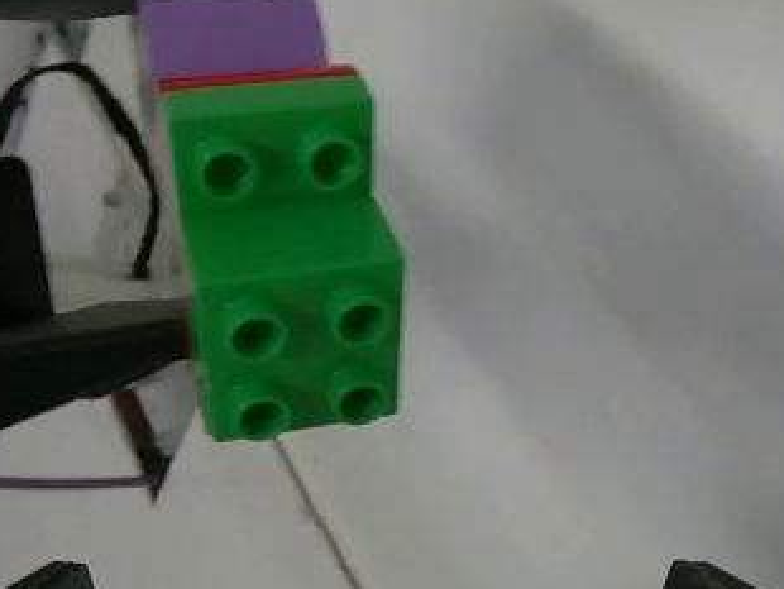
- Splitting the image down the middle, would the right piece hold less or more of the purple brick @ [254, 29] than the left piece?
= less
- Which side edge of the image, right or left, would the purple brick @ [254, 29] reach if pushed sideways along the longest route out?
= right
